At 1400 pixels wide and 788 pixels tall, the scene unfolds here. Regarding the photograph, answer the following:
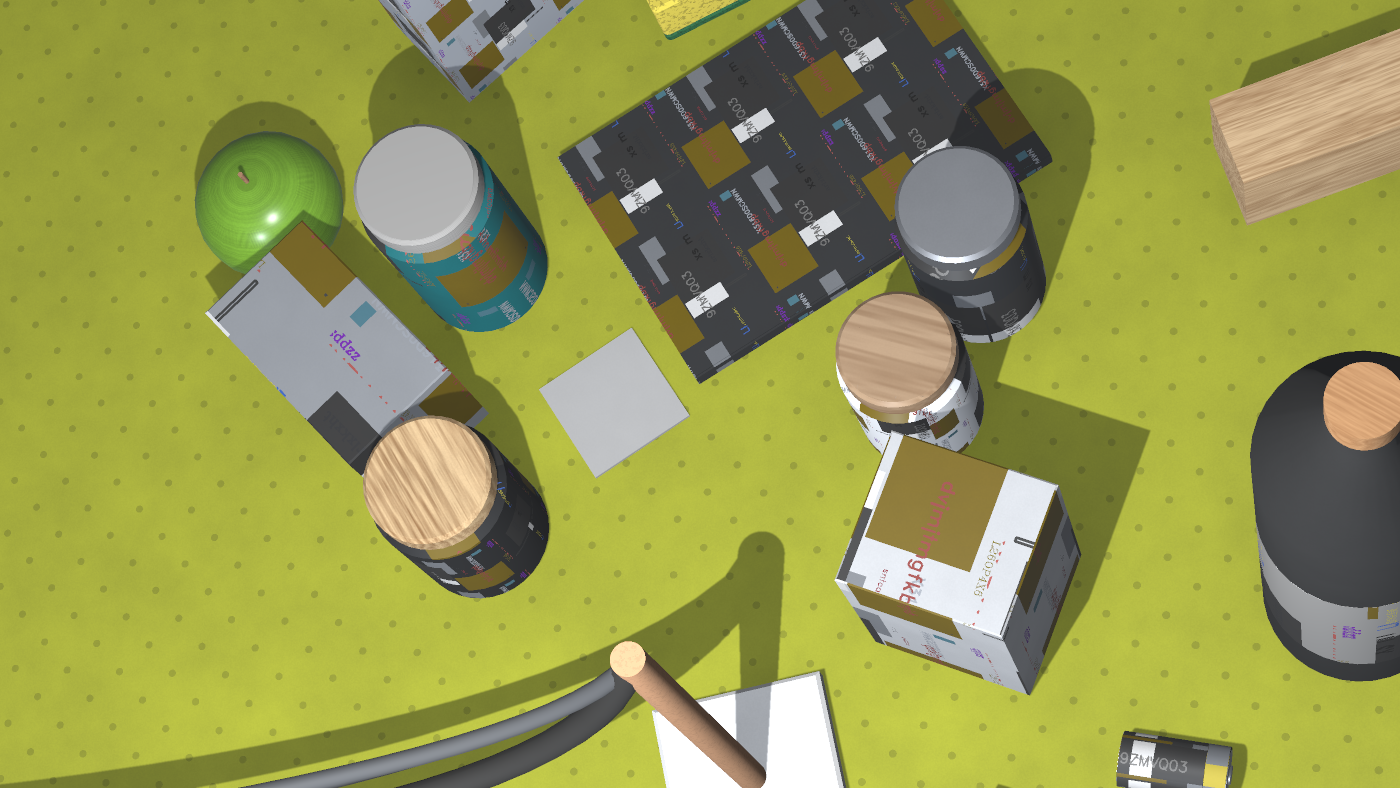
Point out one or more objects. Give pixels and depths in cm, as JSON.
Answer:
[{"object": "jar", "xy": [450, 227], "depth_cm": 143.3}, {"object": "bottle", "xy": [1332, 514], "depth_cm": 118.9}]

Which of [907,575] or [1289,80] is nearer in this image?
[907,575]

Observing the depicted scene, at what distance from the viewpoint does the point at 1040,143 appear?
4.979 feet

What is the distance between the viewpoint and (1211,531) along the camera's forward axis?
145.6 cm

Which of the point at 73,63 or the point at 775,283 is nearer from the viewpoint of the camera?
the point at 775,283

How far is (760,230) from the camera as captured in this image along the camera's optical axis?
5.031 feet

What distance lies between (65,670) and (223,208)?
247 mm

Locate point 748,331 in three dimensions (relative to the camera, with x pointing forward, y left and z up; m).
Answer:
(1.519, -0.024, 0.031)

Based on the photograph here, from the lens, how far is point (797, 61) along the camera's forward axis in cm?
155.6

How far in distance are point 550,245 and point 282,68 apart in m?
0.184

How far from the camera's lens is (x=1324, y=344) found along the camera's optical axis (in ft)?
4.826

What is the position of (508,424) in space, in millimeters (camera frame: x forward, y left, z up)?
(1541, 96, -15)

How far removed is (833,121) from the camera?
154.3 centimetres

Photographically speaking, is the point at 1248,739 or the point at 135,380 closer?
the point at 1248,739

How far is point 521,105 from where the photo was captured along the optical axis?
159.0cm

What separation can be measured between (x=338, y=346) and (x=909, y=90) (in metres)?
0.313

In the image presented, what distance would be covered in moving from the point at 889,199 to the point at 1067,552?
21.3 cm

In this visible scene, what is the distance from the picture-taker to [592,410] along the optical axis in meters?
1.532
